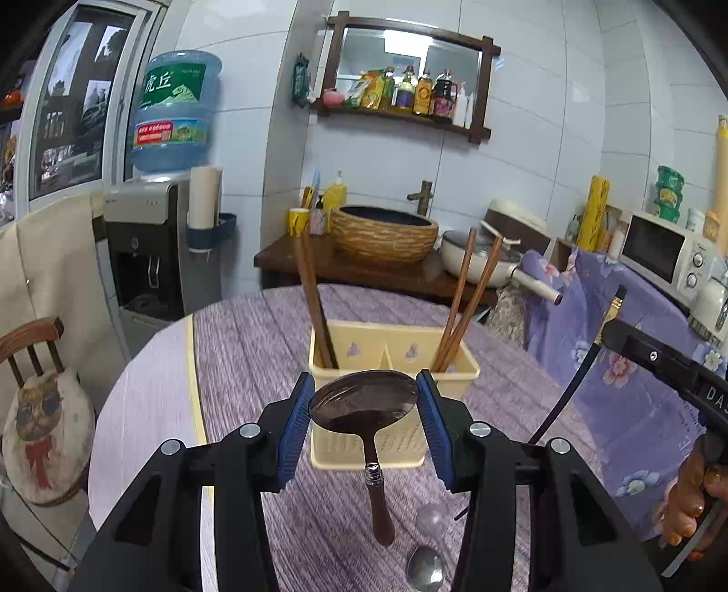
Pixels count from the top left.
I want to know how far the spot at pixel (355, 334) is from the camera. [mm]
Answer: Approximately 263 millimetres.
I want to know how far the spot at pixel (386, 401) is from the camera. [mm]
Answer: Approximately 108 millimetres.
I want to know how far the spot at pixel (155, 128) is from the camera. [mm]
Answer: Approximately 471 millimetres.
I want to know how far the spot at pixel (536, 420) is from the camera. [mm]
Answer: Approximately 363 millimetres.
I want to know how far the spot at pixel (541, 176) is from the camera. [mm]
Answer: Approximately 1021 millimetres.
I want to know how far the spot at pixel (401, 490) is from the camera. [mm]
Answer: Approximately 255 millimetres.
